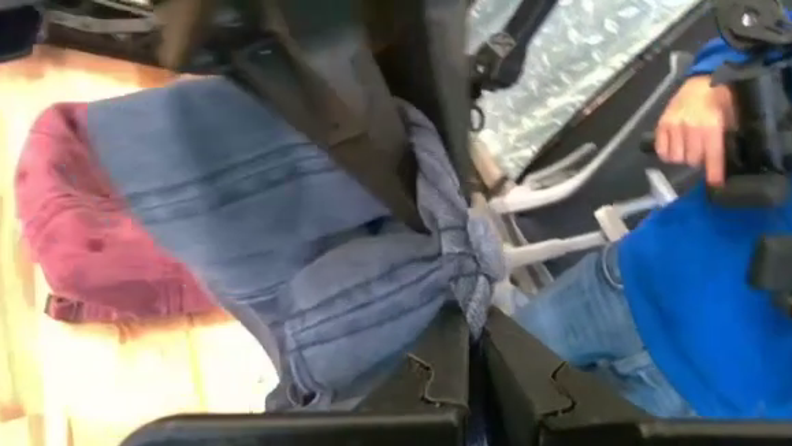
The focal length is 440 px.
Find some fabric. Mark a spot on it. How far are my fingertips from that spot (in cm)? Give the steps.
Where the fingertips would meet: at (481, 327), depth ~ 11.0 cm
Fabric: at (116, 281), depth ~ 30.4 cm
Forward = object depth - fingertip depth = 30.4 - 11.0 = 19.4 cm
Right of the fingertips ~ -23.5 cm
Down from the fingertips ~ 0.2 cm
Distance = sqrt(forward**2 + right**2 + down**2) = sqrt(19.4**2 + (-23.5)**2 + 0.2**2) = 30.5 cm
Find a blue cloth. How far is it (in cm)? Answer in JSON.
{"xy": [725, 344], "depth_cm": 66.4}
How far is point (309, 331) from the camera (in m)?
0.124
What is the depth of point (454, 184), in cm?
12.5
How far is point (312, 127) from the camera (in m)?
0.117
